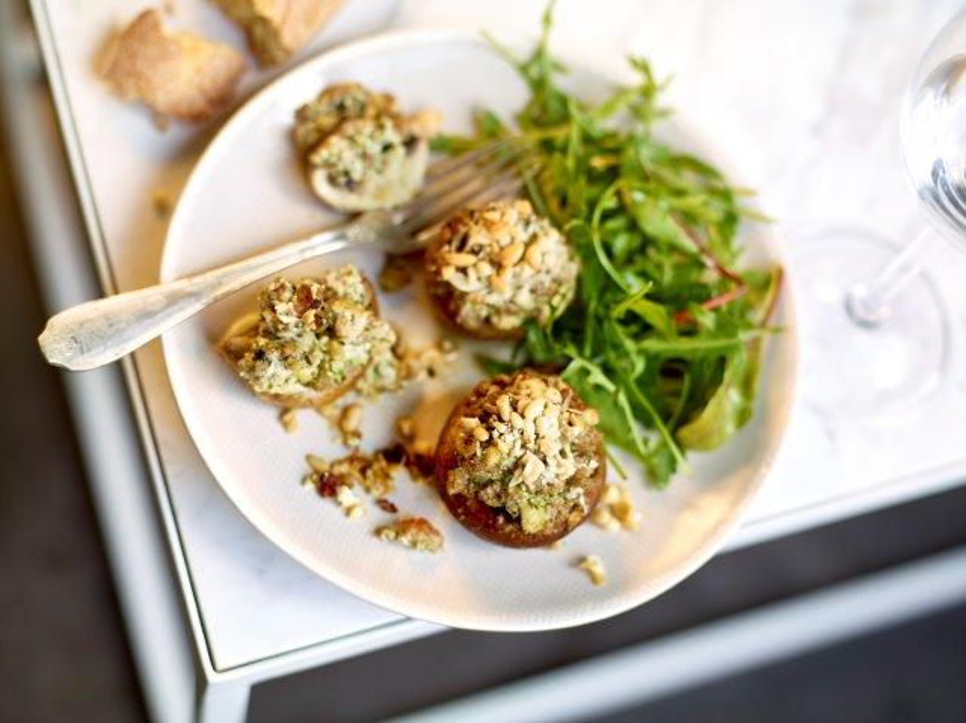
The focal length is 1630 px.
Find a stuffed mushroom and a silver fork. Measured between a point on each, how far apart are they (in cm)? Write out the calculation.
Stuffed mushroom: at (521, 461), depth ≈ 61.2 cm
Silver fork: at (206, 287), depth ≈ 61.7 cm
Offset across the image ≈ 13.6 cm
Depth offset = 61.7 − 61.2 = 0.5 cm
Distance = √(offset across the image² + depth offset²) = √(13.6² + 0.5²) = 13.6 cm
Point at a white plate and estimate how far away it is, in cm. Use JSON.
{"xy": [275, 462], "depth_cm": 62.8}
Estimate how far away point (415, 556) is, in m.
0.627
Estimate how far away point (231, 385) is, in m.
0.627
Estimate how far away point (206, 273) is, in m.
0.627
